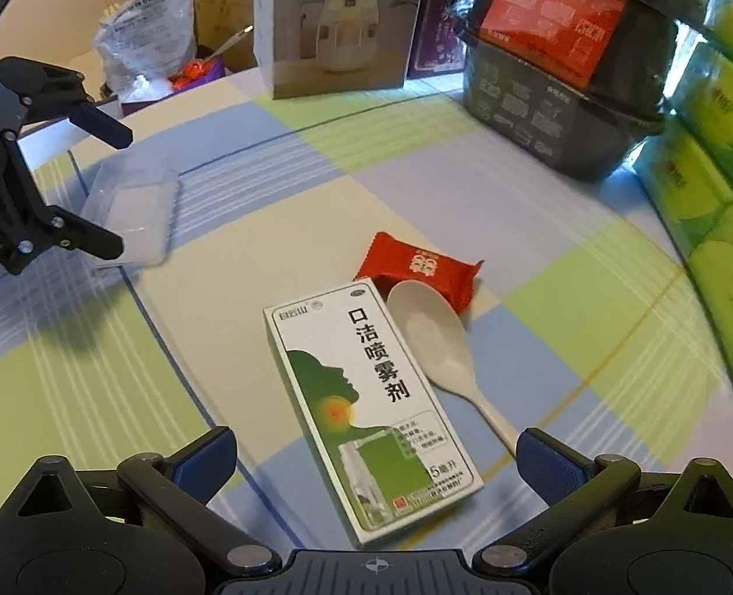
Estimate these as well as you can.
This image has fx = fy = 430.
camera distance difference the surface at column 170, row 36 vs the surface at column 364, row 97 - 44.1 centimetres
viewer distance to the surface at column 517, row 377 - 22.2 centimetres
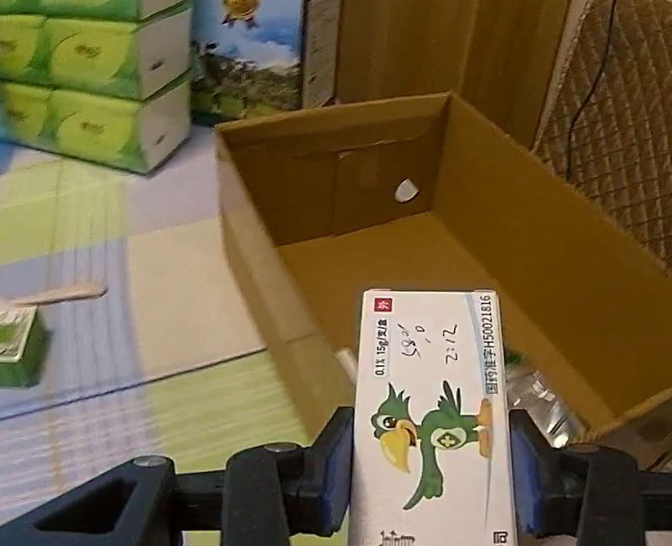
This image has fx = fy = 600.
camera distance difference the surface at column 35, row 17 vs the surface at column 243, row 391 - 11.8 centimetres
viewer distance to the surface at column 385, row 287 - 50.2 centimetres
